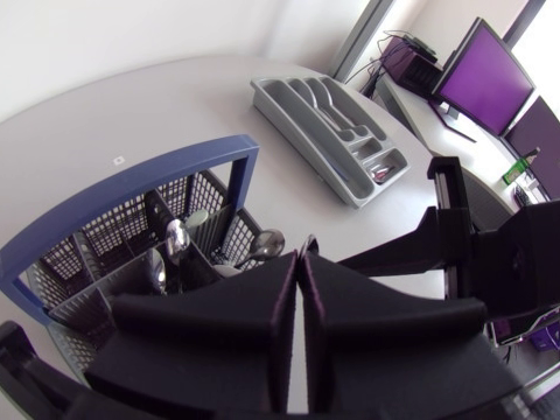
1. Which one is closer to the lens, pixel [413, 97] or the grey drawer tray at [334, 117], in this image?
the grey drawer tray at [334, 117]
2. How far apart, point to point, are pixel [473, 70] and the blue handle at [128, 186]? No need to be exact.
around 1301 millimeters
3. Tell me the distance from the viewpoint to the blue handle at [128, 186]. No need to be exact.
around 128 millimeters
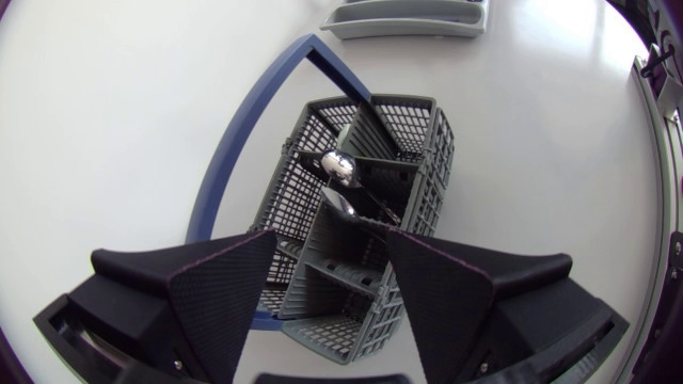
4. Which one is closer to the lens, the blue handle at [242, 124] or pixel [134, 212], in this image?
the blue handle at [242, 124]
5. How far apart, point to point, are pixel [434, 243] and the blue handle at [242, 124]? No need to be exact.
around 113 millimeters
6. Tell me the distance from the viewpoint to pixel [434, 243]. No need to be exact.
around 73 millimeters
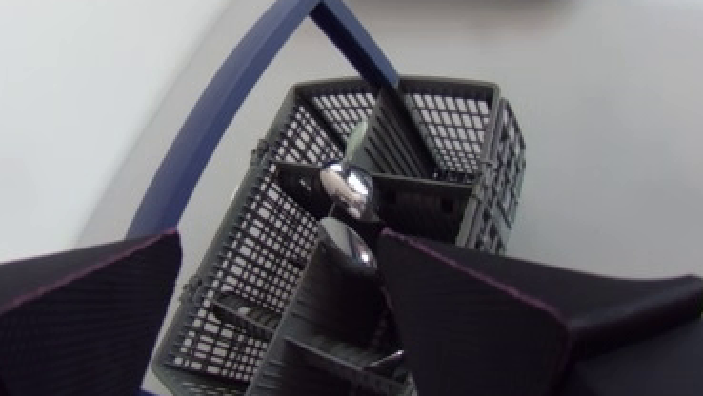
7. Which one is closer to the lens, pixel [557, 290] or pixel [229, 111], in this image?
pixel [557, 290]
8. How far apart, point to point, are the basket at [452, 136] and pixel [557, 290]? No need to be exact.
around 216 millimeters
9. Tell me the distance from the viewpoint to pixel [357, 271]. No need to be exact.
around 221 millimeters
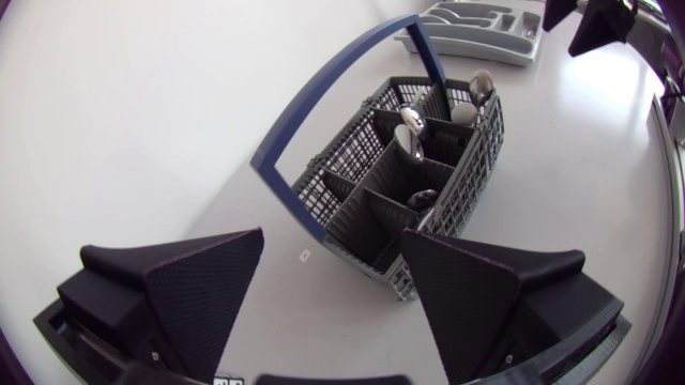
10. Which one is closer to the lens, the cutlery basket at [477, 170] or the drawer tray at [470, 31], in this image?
the cutlery basket
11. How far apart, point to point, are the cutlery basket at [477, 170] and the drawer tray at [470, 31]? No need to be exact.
around 441 millimeters
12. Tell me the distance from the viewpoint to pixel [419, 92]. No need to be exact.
around 238 millimeters
